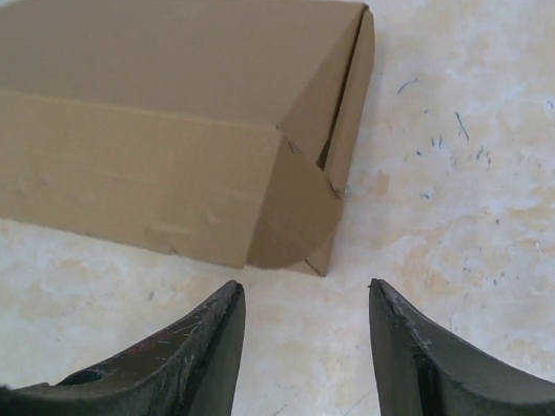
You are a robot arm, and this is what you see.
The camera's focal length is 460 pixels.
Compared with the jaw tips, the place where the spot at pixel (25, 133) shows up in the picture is higher.
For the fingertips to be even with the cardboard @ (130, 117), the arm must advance 8 cm.
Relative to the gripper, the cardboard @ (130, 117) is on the left.
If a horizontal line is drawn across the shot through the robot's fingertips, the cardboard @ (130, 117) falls above it.
